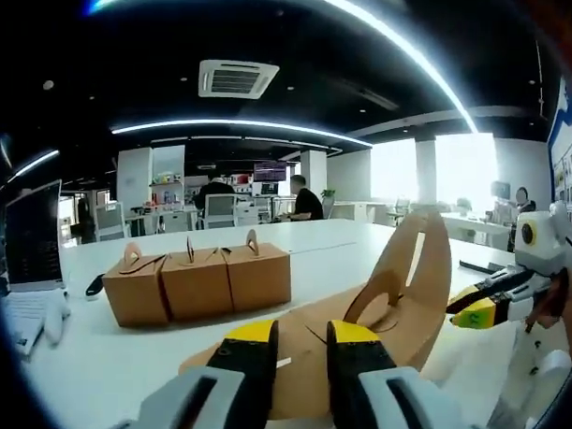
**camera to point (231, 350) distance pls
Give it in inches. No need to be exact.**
3 inches

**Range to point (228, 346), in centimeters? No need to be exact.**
7 centimeters

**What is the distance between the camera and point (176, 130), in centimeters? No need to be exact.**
386 centimeters

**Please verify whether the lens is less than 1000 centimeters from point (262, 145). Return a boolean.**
true

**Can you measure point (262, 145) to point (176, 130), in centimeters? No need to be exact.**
258 centimeters

